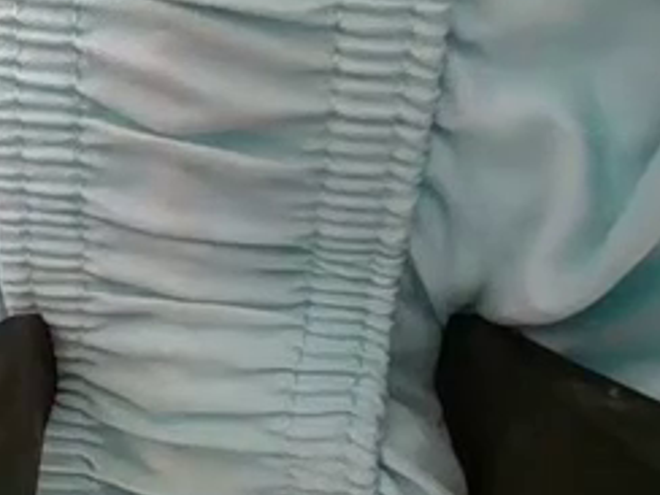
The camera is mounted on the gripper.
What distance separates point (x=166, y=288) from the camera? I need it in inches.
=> 3.8 in
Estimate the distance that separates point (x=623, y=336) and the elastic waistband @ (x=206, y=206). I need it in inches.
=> 1.9 in
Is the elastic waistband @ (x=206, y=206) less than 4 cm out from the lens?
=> nope
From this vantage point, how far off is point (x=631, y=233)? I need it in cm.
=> 9.7 cm
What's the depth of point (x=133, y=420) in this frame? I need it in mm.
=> 99 mm
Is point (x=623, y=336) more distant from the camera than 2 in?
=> yep
